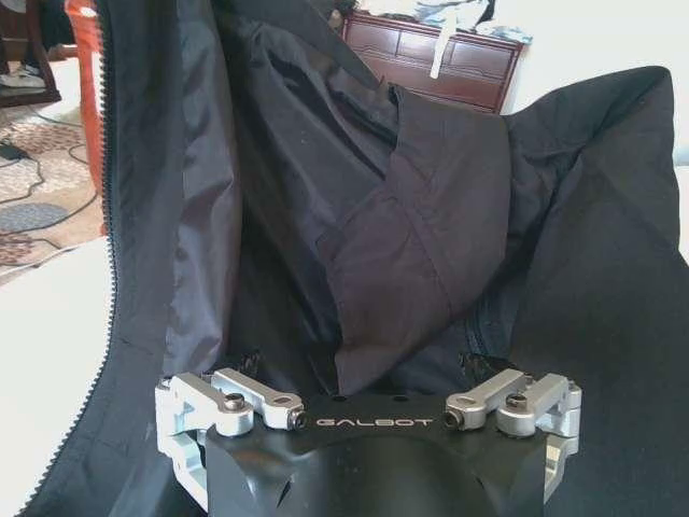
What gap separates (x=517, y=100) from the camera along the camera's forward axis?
3045 mm

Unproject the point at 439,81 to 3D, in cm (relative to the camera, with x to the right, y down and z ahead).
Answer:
(66.9, -120.0, 278.3)

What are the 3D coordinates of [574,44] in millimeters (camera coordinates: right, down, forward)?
(1630, -1505, 2885)

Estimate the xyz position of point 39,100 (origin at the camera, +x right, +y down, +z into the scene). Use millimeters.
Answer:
(-2028, -1092, 2826)

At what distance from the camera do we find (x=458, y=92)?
9.126ft

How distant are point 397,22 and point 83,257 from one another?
2.843m

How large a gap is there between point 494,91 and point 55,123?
2.766 metres

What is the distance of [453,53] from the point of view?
269.1 centimetres

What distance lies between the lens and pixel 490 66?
8.745 ft

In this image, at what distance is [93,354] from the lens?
310 millimetres

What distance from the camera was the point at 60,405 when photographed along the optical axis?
0.272 meters

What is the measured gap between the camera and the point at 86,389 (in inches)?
11.15

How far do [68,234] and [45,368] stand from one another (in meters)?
1.521

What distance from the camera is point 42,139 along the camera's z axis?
2304 millimetres

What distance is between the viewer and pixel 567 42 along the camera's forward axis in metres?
2.890
